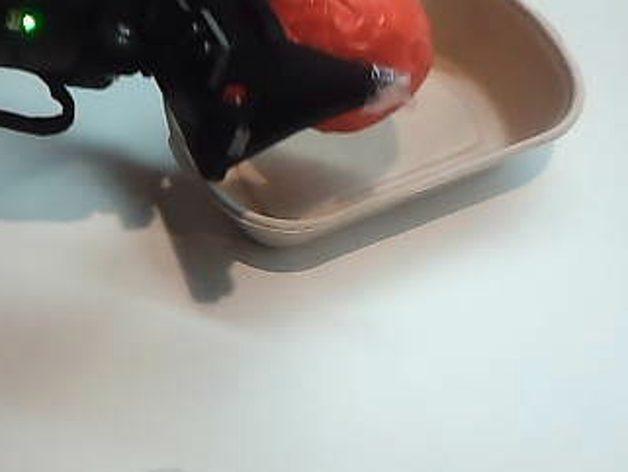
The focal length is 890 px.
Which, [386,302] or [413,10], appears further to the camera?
[386,302]

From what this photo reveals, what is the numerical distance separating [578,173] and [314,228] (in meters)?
0.157

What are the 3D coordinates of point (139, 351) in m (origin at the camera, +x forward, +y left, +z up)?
(0.380, 0.075, -0.050)

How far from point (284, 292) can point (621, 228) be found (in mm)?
164

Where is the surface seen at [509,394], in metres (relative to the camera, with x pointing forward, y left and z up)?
(0.393, -0.081, -0.066)

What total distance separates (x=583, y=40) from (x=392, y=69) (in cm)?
19.8

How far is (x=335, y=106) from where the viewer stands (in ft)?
1.066

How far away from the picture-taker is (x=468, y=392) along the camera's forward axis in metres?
0.391

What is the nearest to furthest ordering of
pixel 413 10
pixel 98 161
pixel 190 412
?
pixel 413 10 → pixel 190 412 → pixel 98 161

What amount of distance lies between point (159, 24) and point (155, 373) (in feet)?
0.512

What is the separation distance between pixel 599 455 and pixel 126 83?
27.7 cm

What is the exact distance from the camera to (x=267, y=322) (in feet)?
1.294

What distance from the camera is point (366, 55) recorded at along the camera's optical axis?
33.6cm

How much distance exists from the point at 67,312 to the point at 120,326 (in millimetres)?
24

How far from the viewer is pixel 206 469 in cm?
36.1

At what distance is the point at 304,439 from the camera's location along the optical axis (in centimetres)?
37.2

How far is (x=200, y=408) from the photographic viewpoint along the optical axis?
0.372 metres

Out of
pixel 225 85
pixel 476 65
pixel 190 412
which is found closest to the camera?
pixel 225 85

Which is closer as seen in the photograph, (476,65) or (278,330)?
(278,330)

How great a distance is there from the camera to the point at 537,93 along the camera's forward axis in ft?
1.439

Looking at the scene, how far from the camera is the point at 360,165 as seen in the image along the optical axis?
1.438ft

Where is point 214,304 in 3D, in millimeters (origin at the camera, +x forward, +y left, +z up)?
(395, 44, -30)
